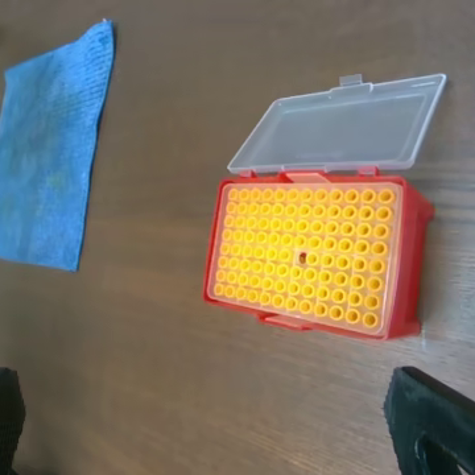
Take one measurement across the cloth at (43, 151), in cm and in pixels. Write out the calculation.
True size ≈ 30.2 cm
Opposite edges: (25, 261), (62, 47)
Apparent size = sqrt((62 - 25)^2 + (261 - 47)^2) = 217 px
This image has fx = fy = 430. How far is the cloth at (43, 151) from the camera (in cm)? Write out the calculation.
Depth = focal length * true size / apparent size = 430 * 30.2 / 217 = 59.8 cm
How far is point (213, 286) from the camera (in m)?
0.288
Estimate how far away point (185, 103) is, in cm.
42.0
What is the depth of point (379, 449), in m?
0.259
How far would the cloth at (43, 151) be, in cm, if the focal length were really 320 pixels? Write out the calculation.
Depth = focal length * true size / apparent size = 320 * 30.2 / 217 = 44.5 cm
